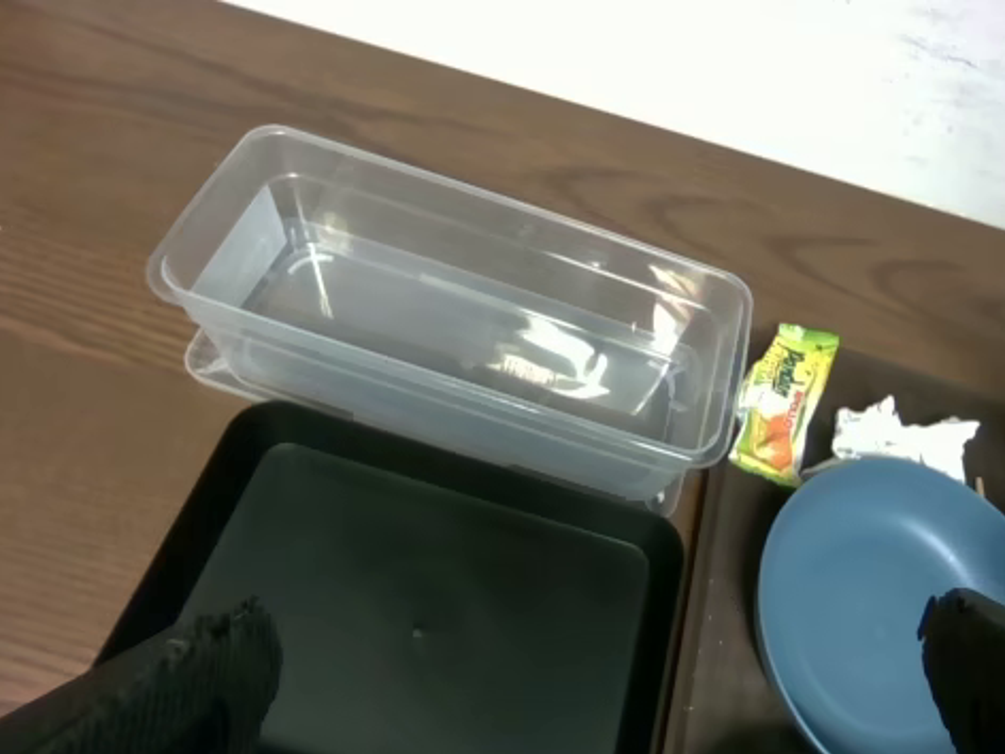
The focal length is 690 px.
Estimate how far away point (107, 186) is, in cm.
49.0
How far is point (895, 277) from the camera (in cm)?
59.8
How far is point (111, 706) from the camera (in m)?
0.064
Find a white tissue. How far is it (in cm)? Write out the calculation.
Position in the image: (869, 433)
Endpoints: (837, 422), (963, 446)
Size in the image = √((963 − 837)² + (446 − 422)²) = 128 px
Physical size ≈ 8.9 cm
Distance = focal length × physical size ÷ size in the image = 690 × 8.9 ÷ 128 = 48.0 cm
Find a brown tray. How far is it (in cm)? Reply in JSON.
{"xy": [731, 731], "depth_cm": 39.4}
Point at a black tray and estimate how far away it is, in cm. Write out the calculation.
Position in the image: (467, 586)
Endpoints: (159, 547), (661, 698)
Size in the image = √((661 − 159)² + (698 − 547)²) = 524 px
Physical size ≈ 27.7 cm
Distance = focal length × physical size ÷ size in the image = 690 × 27.7 ÷ 524 = 36.5 cm
